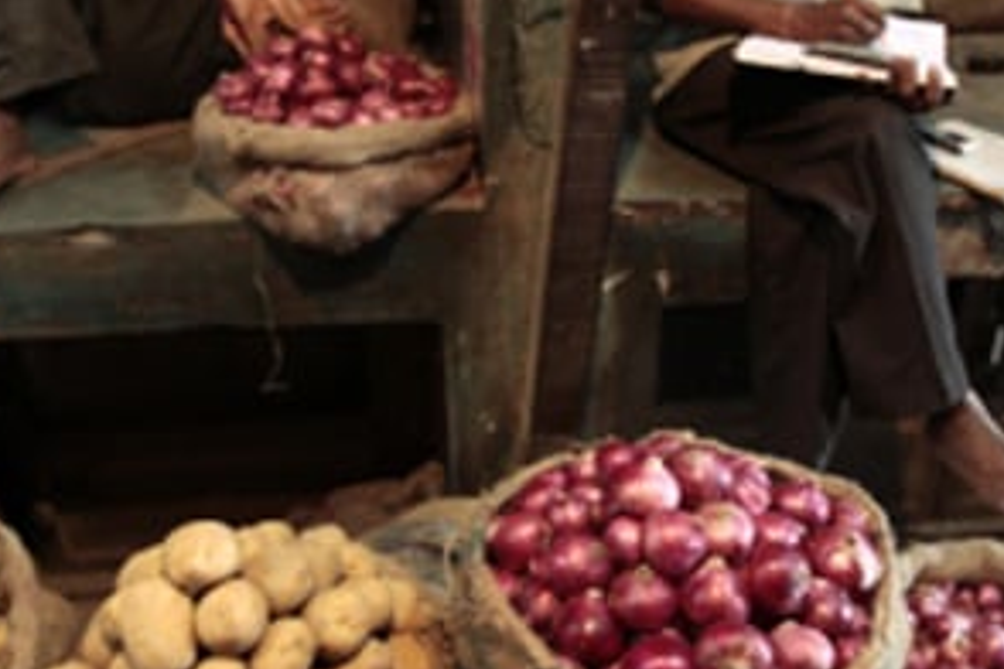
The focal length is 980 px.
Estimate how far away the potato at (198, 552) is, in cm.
154.1
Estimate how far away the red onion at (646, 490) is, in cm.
152.2
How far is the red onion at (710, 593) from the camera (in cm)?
139.0
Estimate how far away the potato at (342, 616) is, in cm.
158.0
